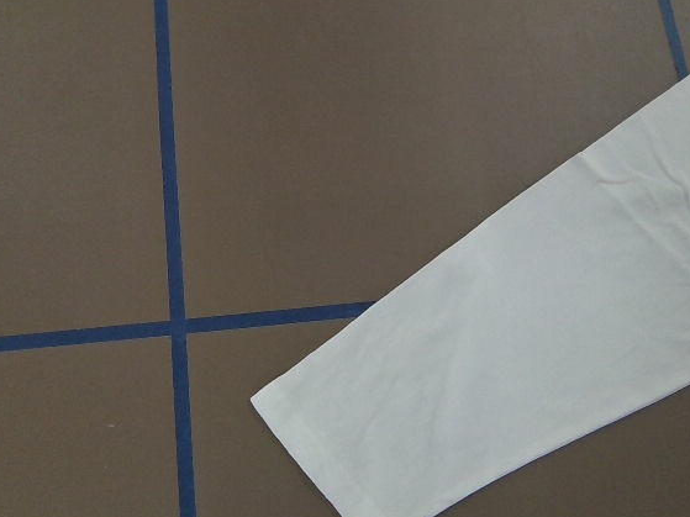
Depth of the spot at pixel (306, 407) from the viewer?
A) 15 inches
B) 28 inches
A
Let me know the depth of the spot at pixel (493, 188).
A) 27 inches
B) 17 inches
B
The spot at pixel (230, 225) is how far from the camera?
A) 32 inches
B) 16 inches
B
If I'm looking through this camera, how far away is the spot at pixel (462, 111)?
A) 12 inches
B) 17 inches
C) 25 inches
D) 36 inches
B
What's the depth to the spot at pixel (131, 188)?
A) 2 inches
B) 16 inches
C) 8 inches
D) 4 inches
B
how far is it the spot at pixel (220, 374) to the spot at pixel (462, 111)
A) 19 inches
B) 10 inches
C) 35 inches
D) 64 inches
B
need distance the spot at pixel (303, 390) to the spot at pixel (493, 188)
A) 14 inches
B) 8 inches
B
